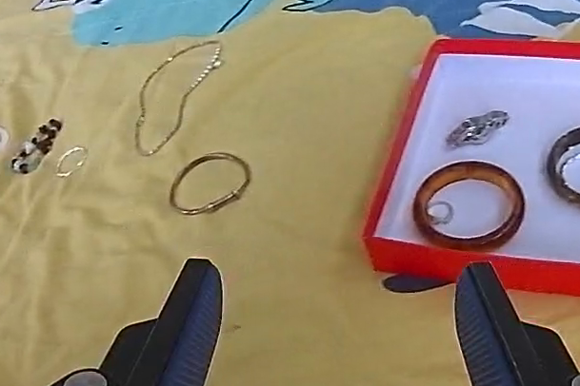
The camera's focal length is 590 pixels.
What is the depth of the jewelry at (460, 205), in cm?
39.7
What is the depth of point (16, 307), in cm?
40.1
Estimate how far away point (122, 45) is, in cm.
68.1
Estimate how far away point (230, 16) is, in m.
0.674
